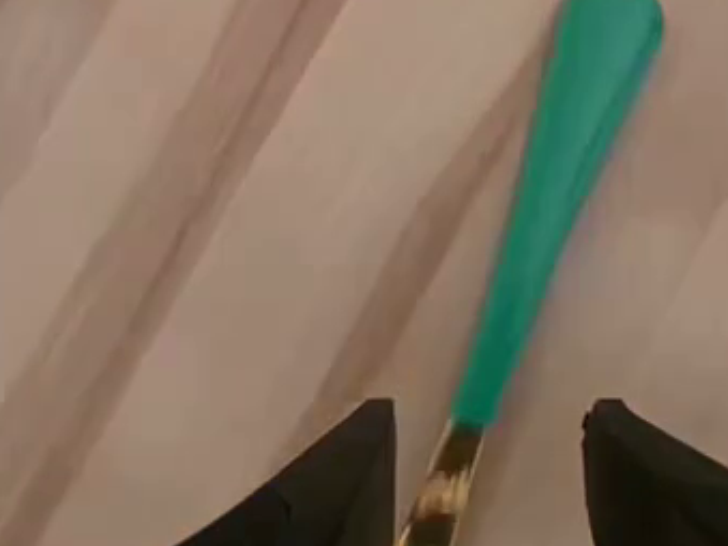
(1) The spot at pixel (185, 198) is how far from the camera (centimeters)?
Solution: Roughly 15.7 centimeters
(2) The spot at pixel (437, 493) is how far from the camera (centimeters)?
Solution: Roughly 13.9 centimeters
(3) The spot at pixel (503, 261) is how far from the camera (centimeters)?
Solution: Roughly 14.0 centimeters
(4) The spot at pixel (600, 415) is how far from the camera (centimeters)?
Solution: Roughly 9.7 centimeters
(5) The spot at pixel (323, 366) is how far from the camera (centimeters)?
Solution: Roughly 15.0 centimeters
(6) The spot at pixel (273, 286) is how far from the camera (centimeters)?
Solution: Roughly 15.3 centimeters
